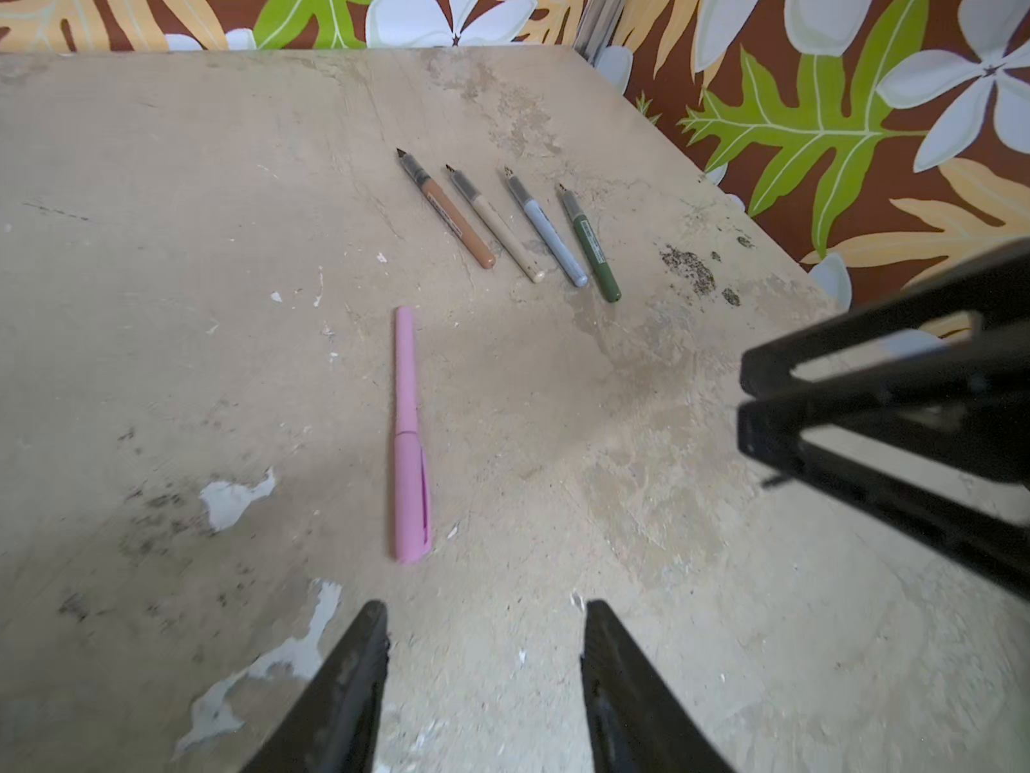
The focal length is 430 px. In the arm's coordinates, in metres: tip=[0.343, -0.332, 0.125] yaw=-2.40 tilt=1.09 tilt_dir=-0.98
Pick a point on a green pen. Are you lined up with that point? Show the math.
Green pen: pixel (575, 213)
Spot straight below the gripper: (406, 667)
Error right in the image ≈ 0.112 m
Error up in the image ≈ 0.306 m
Image right, in the arm's axes = (cos(yaw), sin(yaw)) = (cos(-2.40), sin(-2.40)) = (-0.737, -0.675)
Image up, in the arm's axes = (-sin(yaw), cos(yaw)) = (0.675, -0.737)
Move = error right × image right + error up × image up = 0.112 × (-0.737, -0.675) + 0.306 × (0.675, -0.737) = (0.124, -0.301) m
Target = tip + move = (0.343, -0.332) + (0.124, -0.301) = (0.467, -0.633) m
Length of the move = √(0.124² + (-0.301)²) = 0.326 m
Lined up (within 0.02 m)? 0.326 ≥ 0.02, so no
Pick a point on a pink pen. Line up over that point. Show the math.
Pink pen: pixel (412, 503)
Spot straight below the gripper: (406, 667)
Error right in the image ≈ -0.005 m
Error up in the image ≈ 0.061 m
Image right, in the arm's axes = (cos(yaw), sin(yaw)) = (cos(-2.40), sin(-2.40)) = (-0.737, -0.675)
Image up, in the arm's axes = (-sin(yaw), cos(yaw)) = (0.675, -0.737)
Move = error right × image right + error up × image up = -0.005 × (-0.737, -0.675) + 0.061 × (0.675, -0.737) = (0.045, -0.042) m
Target = tip + move = (0.343, -0.332) + (0.045, -0.042) = (0.388, -0.374) m
Length of the move = √(0.045² + (-0.042)²) = 0.062 m
Lined up already (within 0.02 m)? 0.062 ≥ 0.02, so no
